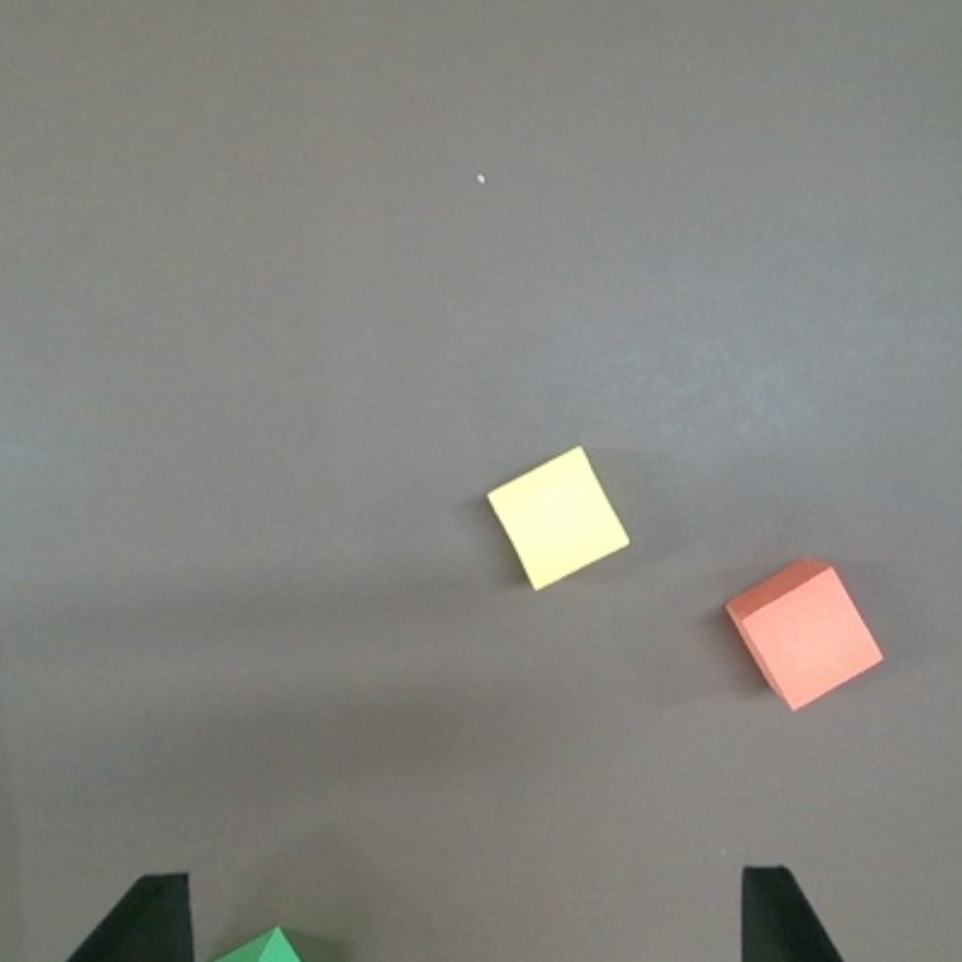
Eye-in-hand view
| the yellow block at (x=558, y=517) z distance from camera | 52.7 centimetres. |
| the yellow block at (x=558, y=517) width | 5.7 centimetres. |
